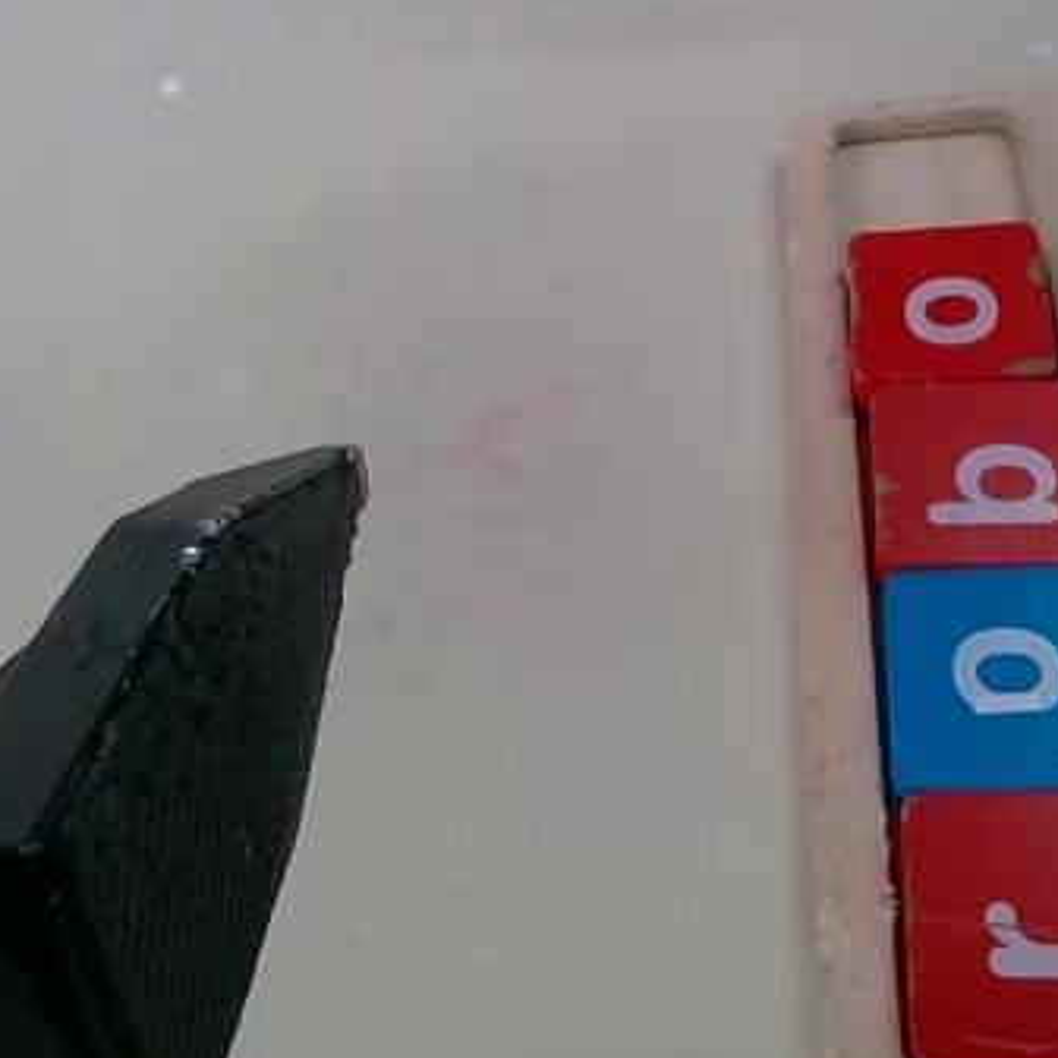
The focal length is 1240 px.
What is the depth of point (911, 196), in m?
0.215
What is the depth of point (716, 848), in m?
0.160
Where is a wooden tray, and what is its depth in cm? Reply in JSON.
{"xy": [1040, 155], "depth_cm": 21.4}
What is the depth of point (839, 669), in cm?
16.6
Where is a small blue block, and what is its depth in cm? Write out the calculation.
Location: (1006, 659)
Endpoints: (1011, 567), (1015, 788)
Span in pixels = √((1015 − 1011)² + (788 − 567)²) = 221 px
Real span ≈ 2.9 cm
Distance = focal length × real span / span in pixels = 1240 × 2.9 / 221 = 16.3 cm
